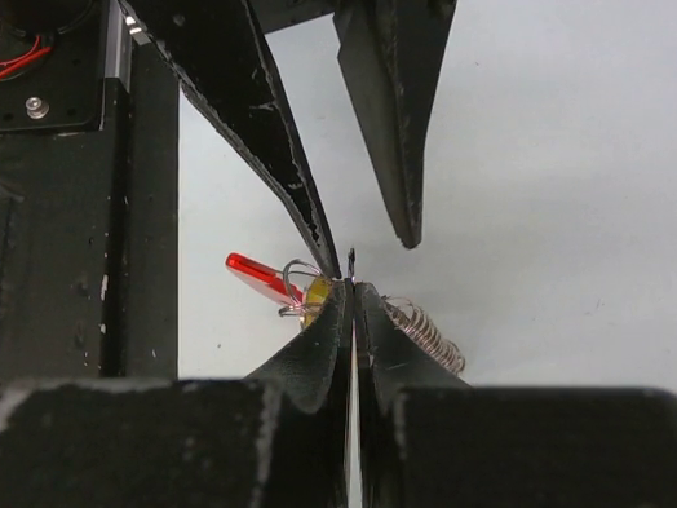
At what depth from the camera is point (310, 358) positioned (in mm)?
90

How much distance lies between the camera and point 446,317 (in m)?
0.301

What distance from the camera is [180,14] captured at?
8.9 cm

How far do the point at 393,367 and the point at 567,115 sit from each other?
0.324m

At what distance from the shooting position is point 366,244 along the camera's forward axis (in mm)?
315

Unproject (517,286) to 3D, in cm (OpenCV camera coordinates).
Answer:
(11.0, 2.0, 30.8)

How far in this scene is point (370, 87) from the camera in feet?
0.436

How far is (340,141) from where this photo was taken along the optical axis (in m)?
0.337

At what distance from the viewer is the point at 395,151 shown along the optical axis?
13.3cm

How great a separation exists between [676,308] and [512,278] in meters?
0.104

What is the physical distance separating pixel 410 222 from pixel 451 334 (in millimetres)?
163

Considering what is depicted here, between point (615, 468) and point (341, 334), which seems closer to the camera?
point (615, 468)

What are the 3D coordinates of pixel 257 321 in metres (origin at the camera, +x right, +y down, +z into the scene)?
(-0.047, 0.039, 0.301)

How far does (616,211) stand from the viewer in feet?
1.062

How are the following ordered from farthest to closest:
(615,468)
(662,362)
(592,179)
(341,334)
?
(592,179) > (662,362) > (341,334) > (615,468)

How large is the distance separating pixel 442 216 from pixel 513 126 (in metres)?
0.088

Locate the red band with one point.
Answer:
(260,274)

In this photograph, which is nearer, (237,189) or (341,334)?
(341,334)
